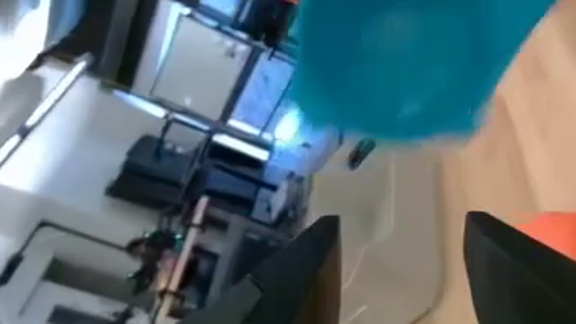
Input: What distance separates the surface at (66,41) from the camera? (Unit: feet) Reply in plain English.
Output: Maybe 15.7 feet.
Input: Quick one: the surface at (122,40) or the surface at (476,256), which is farther out from the camera? Reply in plain English.
Output: The surface at (122,40).
Input: The surface at (189,101) vs the surface at (63,186): how much deeper into the scene is the first? (Unit: feet) Reply in plain English.
Output: Estimated 2.1 feet.
Input: Could you tell me how far apart the surface at (32,43) and the surface at (66,41) really are? (Unit: feet) Reply in plain English.
Output: Looks like 1.8 feet.
Input: How far does the camera sit from the surface at (32,43)? (Unit: feet) Reply in plain English.
Output: Depth: 14.0 feet.
